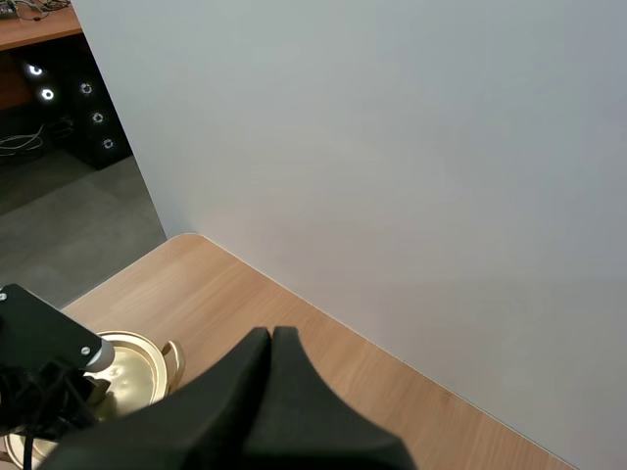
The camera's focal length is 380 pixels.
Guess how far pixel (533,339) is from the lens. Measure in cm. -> 38.7
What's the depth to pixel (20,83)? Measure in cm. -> 221.9
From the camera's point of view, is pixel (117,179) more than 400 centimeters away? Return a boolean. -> false
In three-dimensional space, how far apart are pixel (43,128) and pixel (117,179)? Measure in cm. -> 78.2
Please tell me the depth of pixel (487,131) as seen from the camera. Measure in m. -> 0.302
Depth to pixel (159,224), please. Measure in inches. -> 74.7
